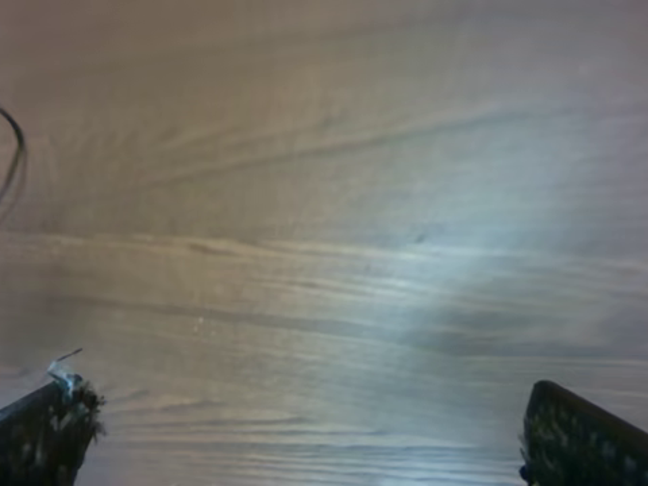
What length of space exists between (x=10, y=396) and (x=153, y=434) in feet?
0.70

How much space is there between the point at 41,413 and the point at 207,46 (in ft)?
1.55

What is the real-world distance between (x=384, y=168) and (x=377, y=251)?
0.253 feet

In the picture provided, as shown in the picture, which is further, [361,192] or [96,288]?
[96,288]

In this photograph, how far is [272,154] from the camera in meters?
0.44

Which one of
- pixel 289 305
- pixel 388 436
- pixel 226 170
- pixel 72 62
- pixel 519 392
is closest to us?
pixel 519 392

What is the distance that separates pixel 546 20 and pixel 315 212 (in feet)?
0.85

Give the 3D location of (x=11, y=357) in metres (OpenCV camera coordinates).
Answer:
(-0.385, 0.141, 0.528)

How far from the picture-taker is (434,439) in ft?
1.23

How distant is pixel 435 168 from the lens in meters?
0.39

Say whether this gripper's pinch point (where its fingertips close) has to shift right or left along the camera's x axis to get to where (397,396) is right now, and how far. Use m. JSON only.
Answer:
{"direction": "right", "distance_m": 0.066}

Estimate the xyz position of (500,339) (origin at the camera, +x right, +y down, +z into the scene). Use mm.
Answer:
(146, 80, 364)

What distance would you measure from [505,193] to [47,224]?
51.4cm

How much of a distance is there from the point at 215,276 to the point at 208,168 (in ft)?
0.38

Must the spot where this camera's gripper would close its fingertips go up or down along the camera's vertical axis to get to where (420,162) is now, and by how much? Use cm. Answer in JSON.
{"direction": "up", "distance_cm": 10.6}

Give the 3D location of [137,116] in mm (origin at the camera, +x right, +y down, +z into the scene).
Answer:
(-214, -145, 495)

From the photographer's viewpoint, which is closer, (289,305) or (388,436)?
(388,436)

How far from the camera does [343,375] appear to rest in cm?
40.2

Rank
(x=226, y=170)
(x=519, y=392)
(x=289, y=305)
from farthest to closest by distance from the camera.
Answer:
1. (x=226, y=170)
2. (x=289, y=305)
3. (x=519, y=392)

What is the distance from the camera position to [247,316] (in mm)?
435

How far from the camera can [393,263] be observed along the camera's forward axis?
39.5 cm

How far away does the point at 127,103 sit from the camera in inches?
19.72

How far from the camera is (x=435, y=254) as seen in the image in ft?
1.26

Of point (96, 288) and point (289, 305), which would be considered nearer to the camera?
point (289, 305)

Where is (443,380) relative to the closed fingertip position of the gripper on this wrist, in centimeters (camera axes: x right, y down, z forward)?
(10.4, 8.2, 28.0)

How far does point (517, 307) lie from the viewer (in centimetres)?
36.2

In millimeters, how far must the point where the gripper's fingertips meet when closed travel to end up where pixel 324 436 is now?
340
